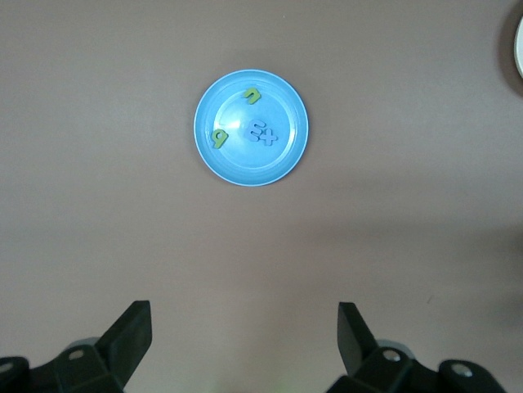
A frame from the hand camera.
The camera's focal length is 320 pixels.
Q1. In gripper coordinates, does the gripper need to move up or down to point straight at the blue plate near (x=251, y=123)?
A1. up

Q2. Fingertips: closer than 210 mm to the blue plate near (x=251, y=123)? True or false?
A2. false

